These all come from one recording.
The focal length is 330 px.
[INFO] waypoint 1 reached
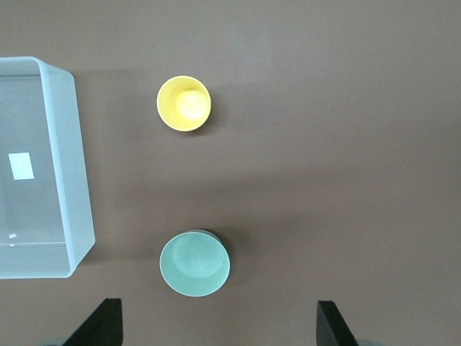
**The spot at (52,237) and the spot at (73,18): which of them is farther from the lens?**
The spot at (52,237) is deeper.

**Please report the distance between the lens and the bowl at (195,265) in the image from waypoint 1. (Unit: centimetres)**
It's 61.3 cm away.

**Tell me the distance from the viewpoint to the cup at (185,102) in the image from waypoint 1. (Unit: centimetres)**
It's roughly 55.3 cm from the lens.

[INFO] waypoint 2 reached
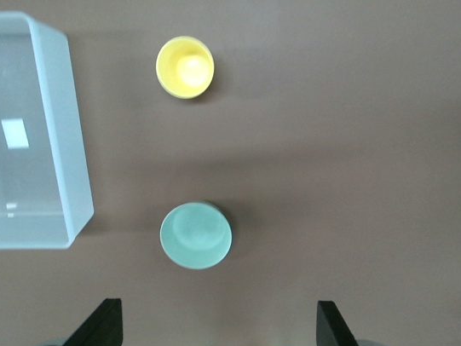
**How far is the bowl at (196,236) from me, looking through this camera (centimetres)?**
About 60.4 cm from the camera.

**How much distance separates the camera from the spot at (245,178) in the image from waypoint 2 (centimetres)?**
I'd say 57.3 cm.

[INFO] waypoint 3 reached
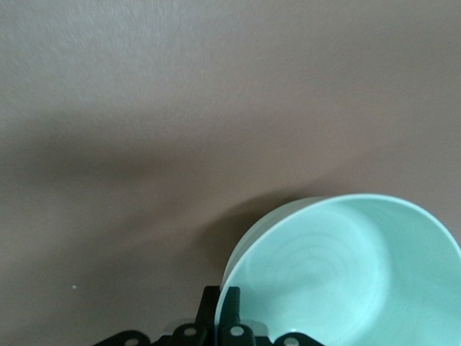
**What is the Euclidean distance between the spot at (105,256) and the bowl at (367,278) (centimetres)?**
~14.3 cm

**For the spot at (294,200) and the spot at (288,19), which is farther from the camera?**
My answer is the spot at (294,200).

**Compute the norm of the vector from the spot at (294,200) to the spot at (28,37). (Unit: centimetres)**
I'd say 14.4 cm.

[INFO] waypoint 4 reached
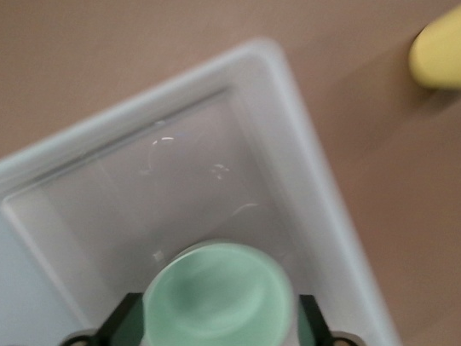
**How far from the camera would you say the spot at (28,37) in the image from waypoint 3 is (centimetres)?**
13.1 cm from the camera.

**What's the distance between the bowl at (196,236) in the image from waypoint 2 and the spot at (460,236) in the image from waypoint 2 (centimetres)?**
I get 48.9 cm.

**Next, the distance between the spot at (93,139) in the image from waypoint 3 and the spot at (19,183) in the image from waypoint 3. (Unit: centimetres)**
~3.6 cm

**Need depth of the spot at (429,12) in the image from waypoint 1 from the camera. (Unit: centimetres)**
Somewhere near 50.9 cm.

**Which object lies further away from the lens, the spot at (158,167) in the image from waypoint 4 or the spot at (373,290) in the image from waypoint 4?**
That's the spot at (373,290) in the image from waypoint 4.

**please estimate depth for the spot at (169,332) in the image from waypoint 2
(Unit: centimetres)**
About 67.7 cm from the camera.

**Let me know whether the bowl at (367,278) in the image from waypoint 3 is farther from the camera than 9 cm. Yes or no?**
Yes.

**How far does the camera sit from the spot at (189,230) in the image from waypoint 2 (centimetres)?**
The depth is 60.1 cm.

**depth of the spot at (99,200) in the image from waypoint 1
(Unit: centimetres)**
It's roughly 59.6 cm from the lens.

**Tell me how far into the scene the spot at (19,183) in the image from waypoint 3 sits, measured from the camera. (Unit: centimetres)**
Looks like 14.4 cm.

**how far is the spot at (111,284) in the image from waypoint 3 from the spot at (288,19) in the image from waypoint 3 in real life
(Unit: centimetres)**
They're about 15.7 cm apart.

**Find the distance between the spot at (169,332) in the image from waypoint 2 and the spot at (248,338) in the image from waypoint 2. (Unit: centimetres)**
They're about 16.5 cm apart.

